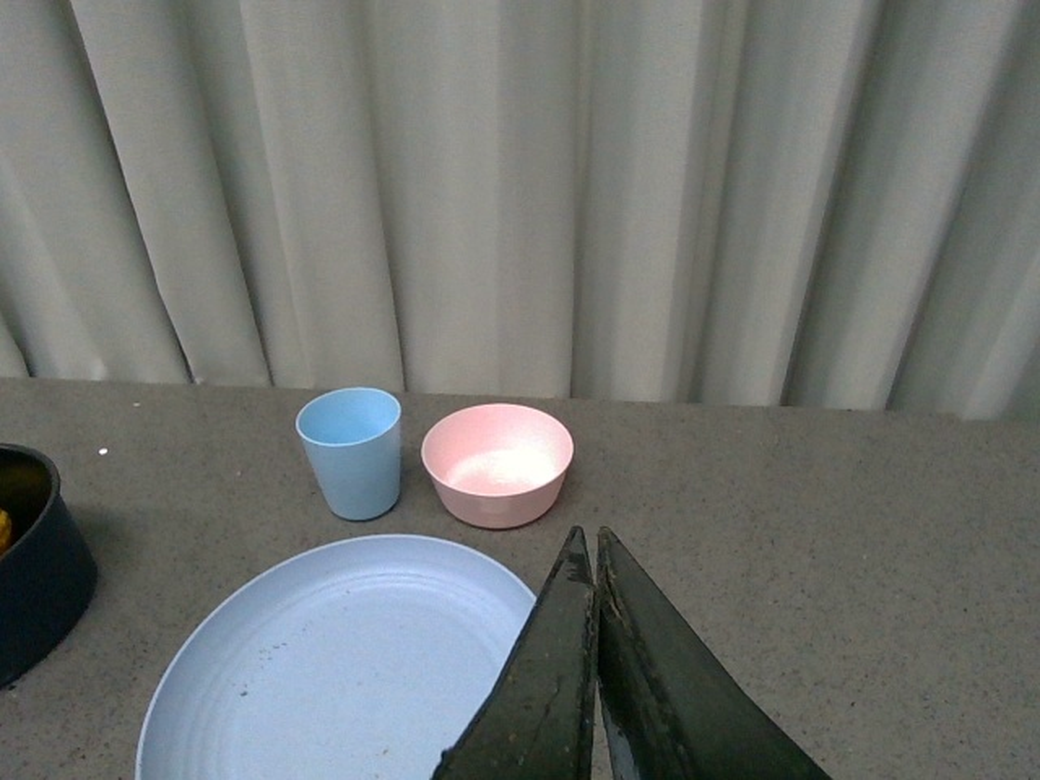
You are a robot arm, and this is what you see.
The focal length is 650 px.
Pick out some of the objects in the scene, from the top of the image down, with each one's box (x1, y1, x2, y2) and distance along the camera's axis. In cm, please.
- gray curtain: [0, 0, 1040, 419]; 55.0 cm
- light blue cup: [296, 387, 401, 520]; 52.0 cm
- pink bowl: [421, 403, 574, 530]; 55.9 cm
- black pot: [0, 445, 98, 686]; 39.6 cm
- white plate: [136, 535, 535, 780]; 39.3 cm

